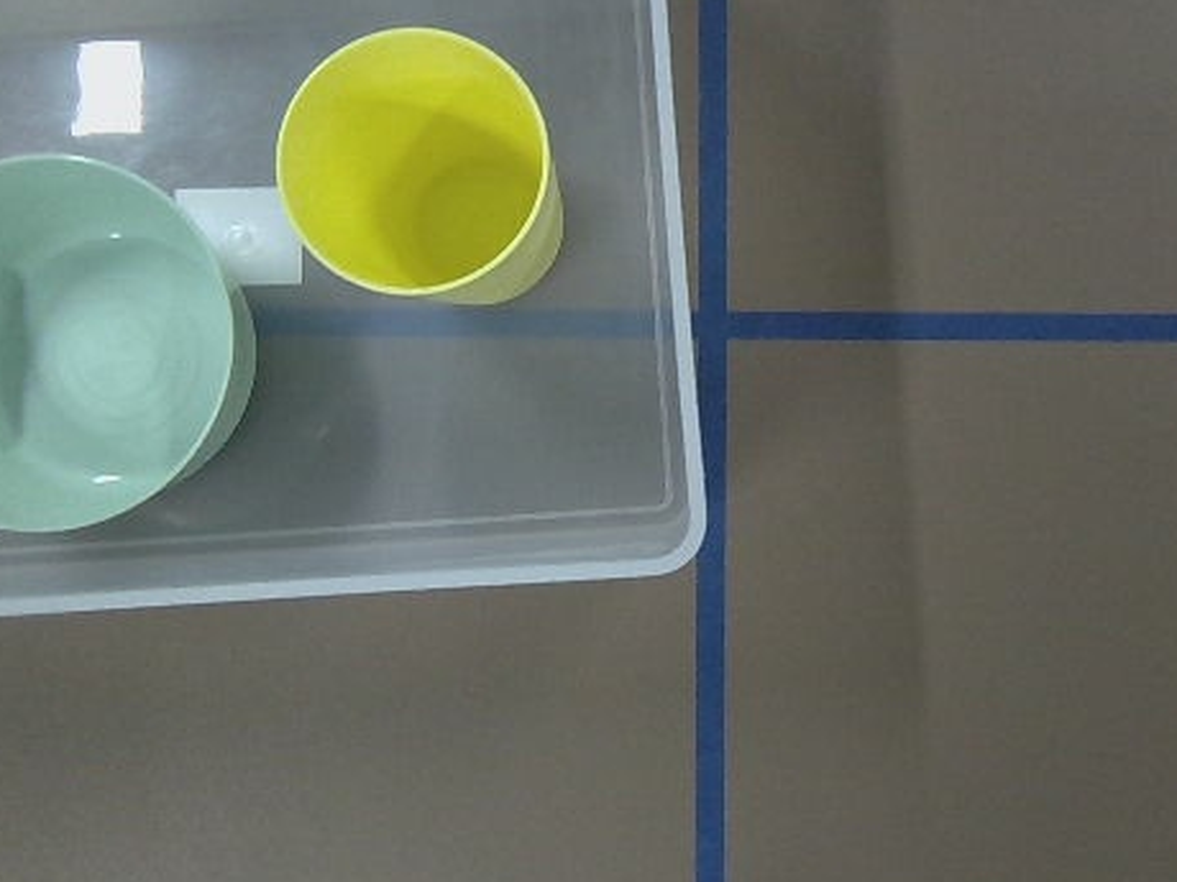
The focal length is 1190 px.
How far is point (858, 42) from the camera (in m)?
0.410
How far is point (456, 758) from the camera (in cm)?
39.8
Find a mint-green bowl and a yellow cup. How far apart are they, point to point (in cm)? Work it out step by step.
Mint-green bowl: at (83, 346), depth: about 40.1 cm
Yellow cup: at (423, 162), depth: about 39.5 cm
Gap in the image plane: about 13.2 cm
Depth gap = 40.1 - 39.5 = 0.6 cm
Distance = sqrt(gap in the image plane^2 + depth gap^2) = sqrt(13.2^2 + 0.6^2) = 13.2 cm
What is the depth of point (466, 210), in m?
0.404
